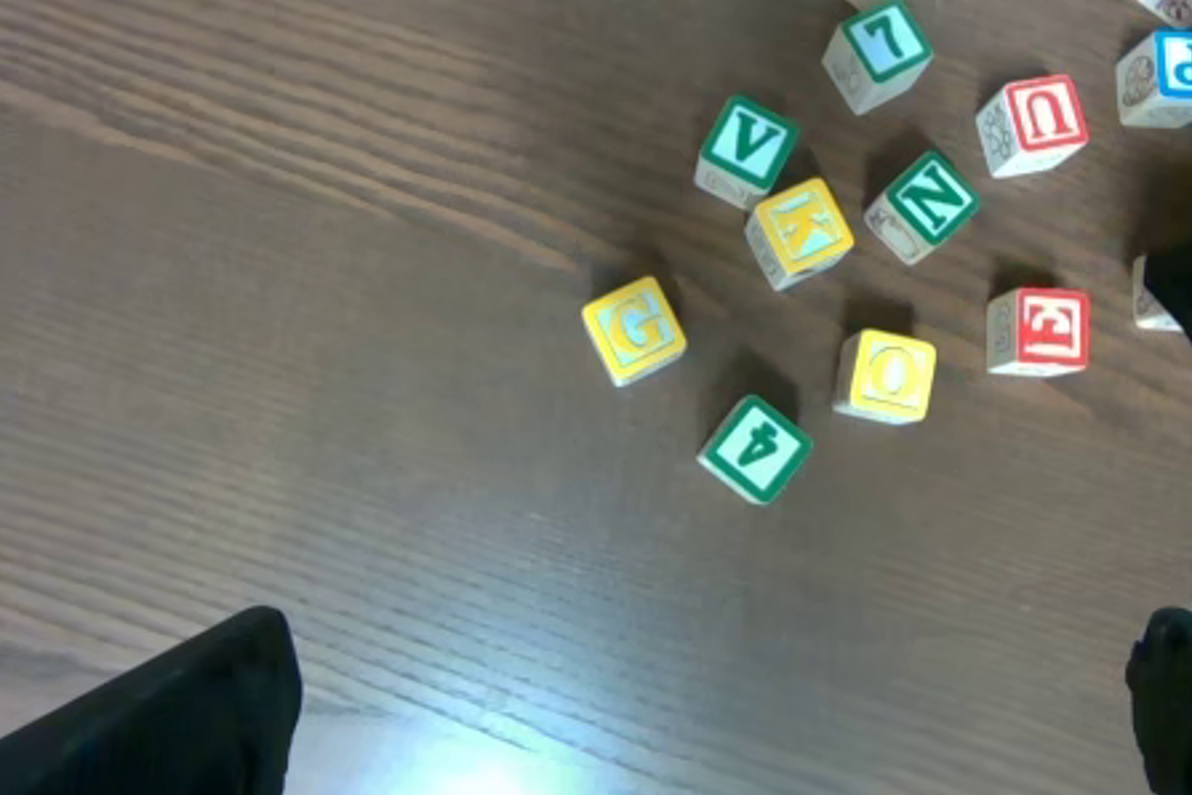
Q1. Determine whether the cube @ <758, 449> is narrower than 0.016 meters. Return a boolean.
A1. False

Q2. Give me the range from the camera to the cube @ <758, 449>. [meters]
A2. 0.318 meters or so.

